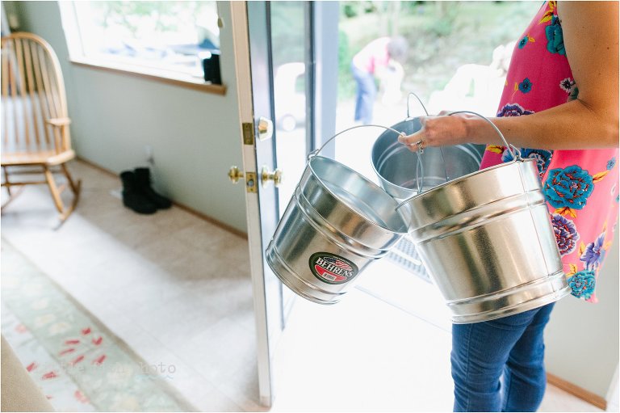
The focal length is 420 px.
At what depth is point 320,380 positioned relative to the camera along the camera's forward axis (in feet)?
4.47

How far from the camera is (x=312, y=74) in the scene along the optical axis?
155 cm

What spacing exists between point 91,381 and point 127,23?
2.10 metres

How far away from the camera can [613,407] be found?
127 cm

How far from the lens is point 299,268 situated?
0.77 m

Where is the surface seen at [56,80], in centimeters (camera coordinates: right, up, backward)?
(-143, 71, -234)

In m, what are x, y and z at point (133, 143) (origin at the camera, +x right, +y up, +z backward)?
(-1.09, 0.39, -2.57)

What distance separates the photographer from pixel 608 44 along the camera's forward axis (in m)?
0.53

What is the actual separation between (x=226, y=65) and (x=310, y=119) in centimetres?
48

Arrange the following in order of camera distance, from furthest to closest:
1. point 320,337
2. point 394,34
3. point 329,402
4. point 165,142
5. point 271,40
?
point 394,34, point 165,142, point 320,337, point 329,402, point 271,40

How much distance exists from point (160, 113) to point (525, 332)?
80.1 inches

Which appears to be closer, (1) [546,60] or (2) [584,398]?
(1) [546,60]

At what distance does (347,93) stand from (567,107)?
4479mm

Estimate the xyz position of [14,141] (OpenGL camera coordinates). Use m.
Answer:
(-1.76, 0.39, -2.48)

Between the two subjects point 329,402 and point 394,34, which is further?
point 394,34

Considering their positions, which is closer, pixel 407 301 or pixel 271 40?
pixel 271 40

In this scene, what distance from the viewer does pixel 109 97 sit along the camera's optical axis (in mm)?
2588

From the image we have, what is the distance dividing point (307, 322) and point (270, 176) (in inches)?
31.7

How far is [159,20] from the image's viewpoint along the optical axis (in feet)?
7.72

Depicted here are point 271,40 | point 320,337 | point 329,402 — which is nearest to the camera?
point 271,40

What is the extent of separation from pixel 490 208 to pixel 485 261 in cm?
8

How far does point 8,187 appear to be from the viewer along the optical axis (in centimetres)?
244

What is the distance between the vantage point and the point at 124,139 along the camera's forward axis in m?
2.63
